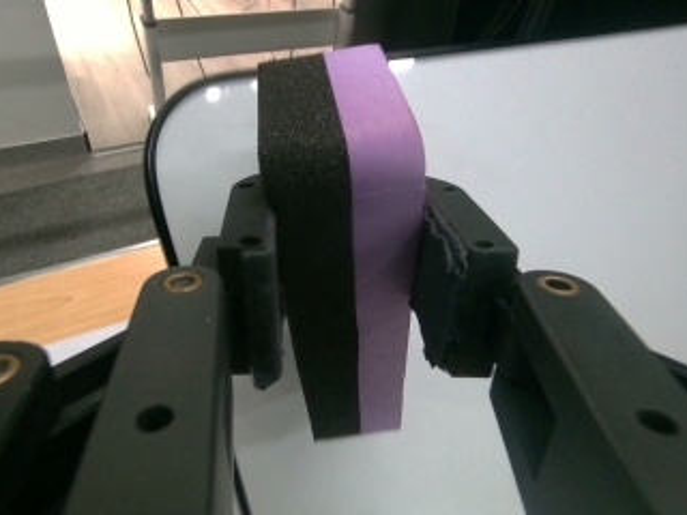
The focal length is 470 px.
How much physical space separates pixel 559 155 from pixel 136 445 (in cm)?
23.1

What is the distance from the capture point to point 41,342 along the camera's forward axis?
36.5 centimetres

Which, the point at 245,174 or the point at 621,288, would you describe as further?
the point at 621,288

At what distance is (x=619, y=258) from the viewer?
0.852ft

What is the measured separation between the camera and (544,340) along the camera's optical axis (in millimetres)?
70

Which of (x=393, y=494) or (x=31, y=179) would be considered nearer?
(x=393, y=494)

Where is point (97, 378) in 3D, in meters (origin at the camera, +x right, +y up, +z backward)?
(-0.039, -0.019, -0.072)

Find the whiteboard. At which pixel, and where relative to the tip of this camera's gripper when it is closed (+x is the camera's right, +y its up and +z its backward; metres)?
[589, 162], offset (0.124, 0.043, -0.131)

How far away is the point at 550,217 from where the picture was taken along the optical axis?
23.2 centimetres

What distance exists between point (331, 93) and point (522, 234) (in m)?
0.15

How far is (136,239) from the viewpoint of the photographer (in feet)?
4.31

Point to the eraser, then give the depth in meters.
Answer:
[340,234], 0.101 meters

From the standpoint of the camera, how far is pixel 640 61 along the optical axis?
24.5 cm

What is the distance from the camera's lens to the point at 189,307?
69mm

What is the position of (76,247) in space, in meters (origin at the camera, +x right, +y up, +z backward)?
(-0.747, 0.027, -1.249)

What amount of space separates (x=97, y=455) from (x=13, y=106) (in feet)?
5.56

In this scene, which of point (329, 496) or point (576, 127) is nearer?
point (329, 496)

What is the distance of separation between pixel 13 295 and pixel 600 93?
18.15 inches

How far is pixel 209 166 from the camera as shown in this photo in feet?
0.51
